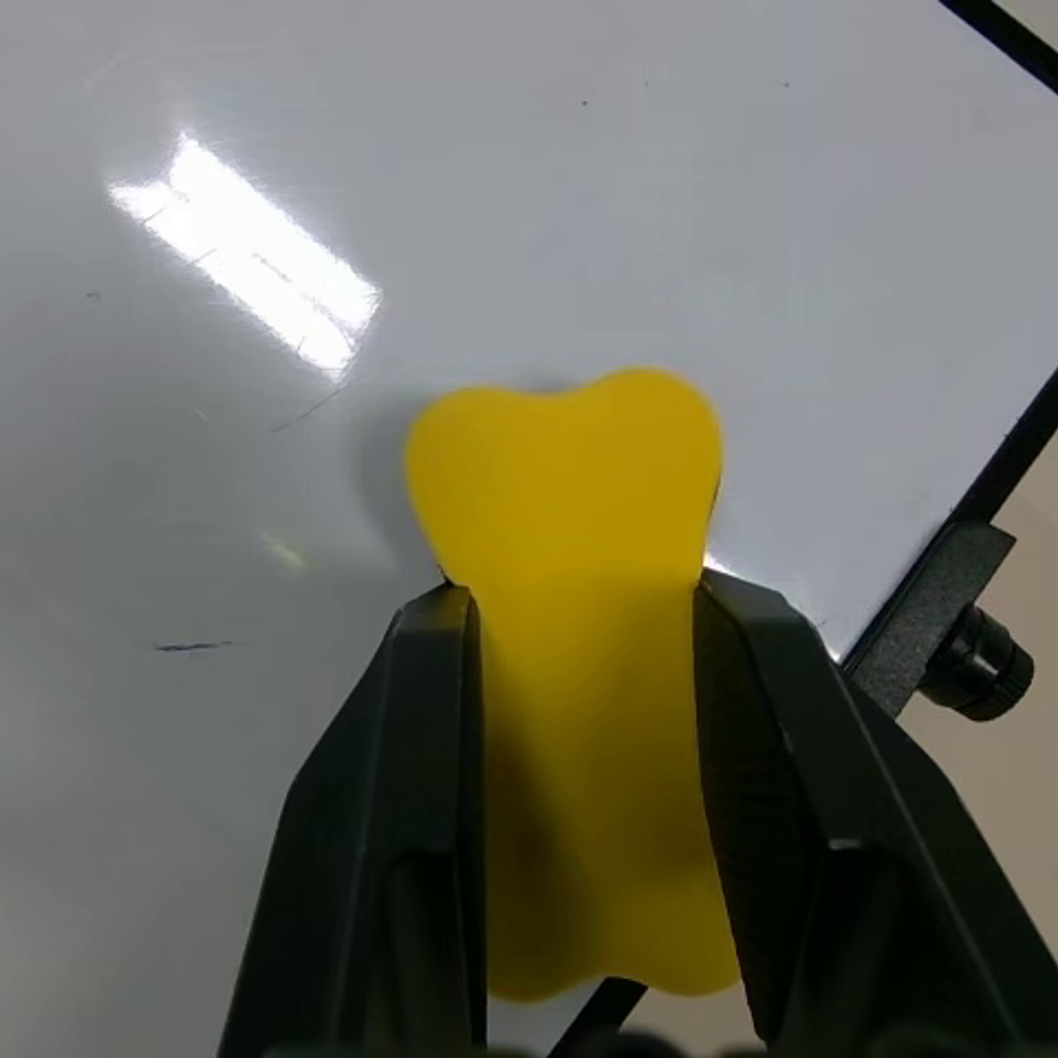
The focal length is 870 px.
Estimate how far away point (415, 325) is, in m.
0.11
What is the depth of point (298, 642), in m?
0.10
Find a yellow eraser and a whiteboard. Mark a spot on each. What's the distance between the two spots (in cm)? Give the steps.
Yellow eraser: at (563, 505), depth ≈ 9.6 cm
Whiteboard: at (150, 263), depth ≈ 10.8 cm
Difference across the image ≈ 5.9 cm
Depth difference = 10.8 - 9.6 = 1.2 cm
Straight-line distance = sqrt(difference across the image^2 + depth difference^2) = sqrt(5.9^2 + 1.2^2) = 6.0 cm
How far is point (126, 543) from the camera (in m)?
0.10
